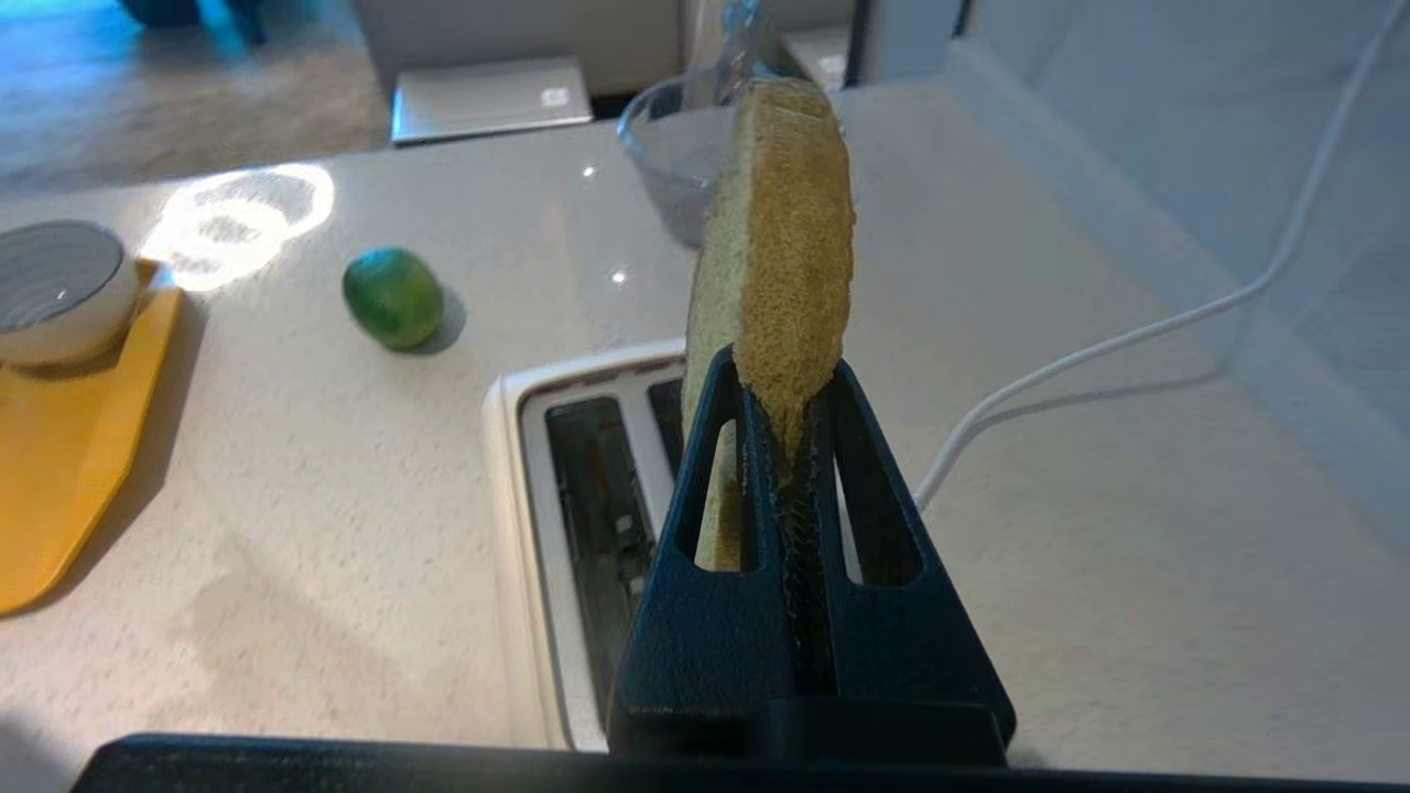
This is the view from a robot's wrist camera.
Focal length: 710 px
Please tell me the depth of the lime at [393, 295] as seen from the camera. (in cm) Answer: 48.0 cm
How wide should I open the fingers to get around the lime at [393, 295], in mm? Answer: 58 mm
